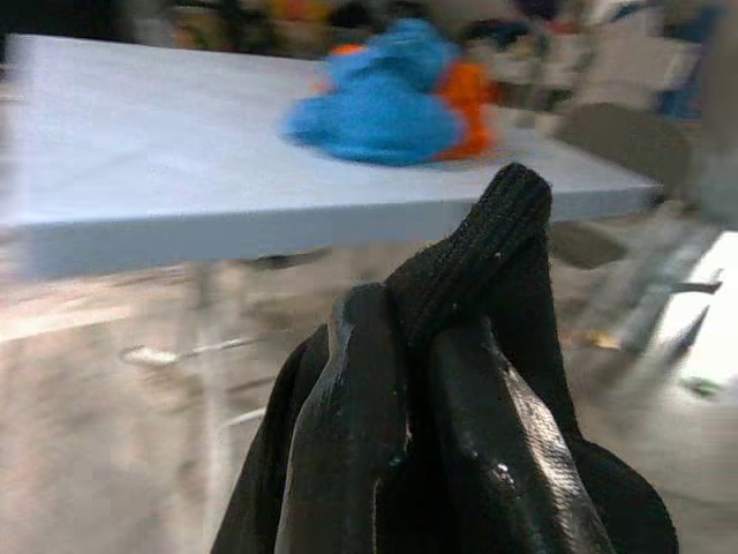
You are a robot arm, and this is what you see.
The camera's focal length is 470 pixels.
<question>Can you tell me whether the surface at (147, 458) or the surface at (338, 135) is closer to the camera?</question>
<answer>Closer: the surface at (338, 135)</answer>
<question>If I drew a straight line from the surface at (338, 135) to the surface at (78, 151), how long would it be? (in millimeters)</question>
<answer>It's about 240 mm.</answer>
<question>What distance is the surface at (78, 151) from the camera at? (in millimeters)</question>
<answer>About 397 mm from the camera.</answer>
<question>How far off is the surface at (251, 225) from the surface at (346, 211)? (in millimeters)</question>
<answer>About 82 mm.</answer>
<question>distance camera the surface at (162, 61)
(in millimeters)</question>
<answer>Roughly 788 mm.</answer>
